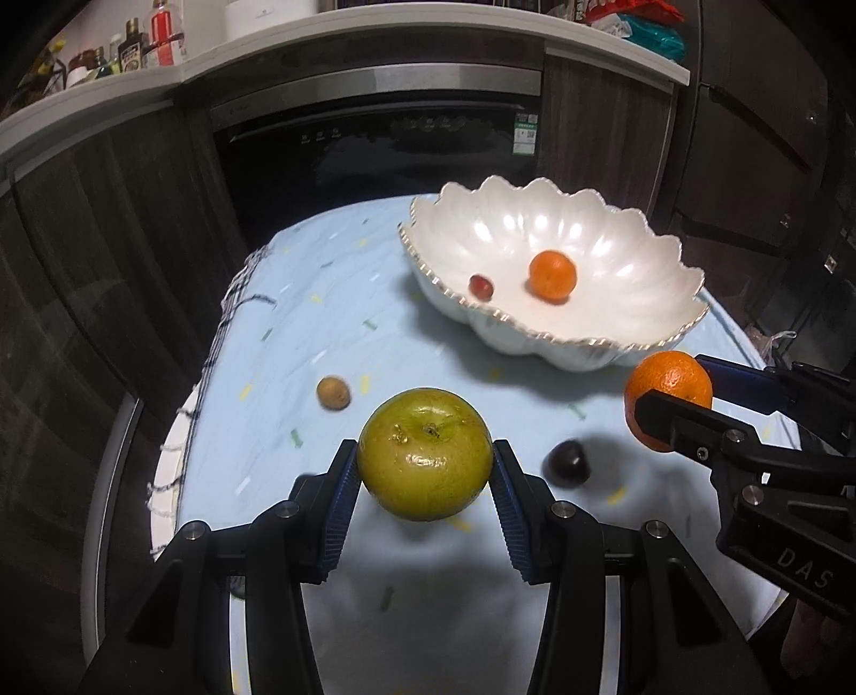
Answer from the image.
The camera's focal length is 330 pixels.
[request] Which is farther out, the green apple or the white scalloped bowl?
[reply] white scalloped bowl
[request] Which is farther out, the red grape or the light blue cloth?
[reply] red grape
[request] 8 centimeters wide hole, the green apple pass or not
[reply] yes
